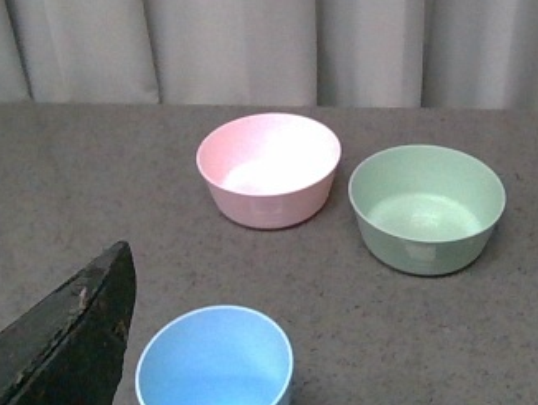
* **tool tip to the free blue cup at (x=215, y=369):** 12.1 inches
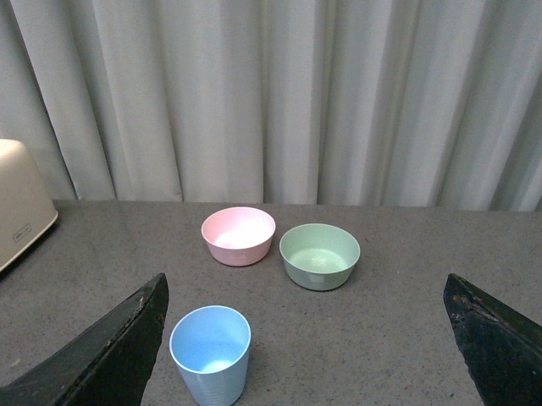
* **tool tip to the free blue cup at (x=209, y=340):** 12.1 inches
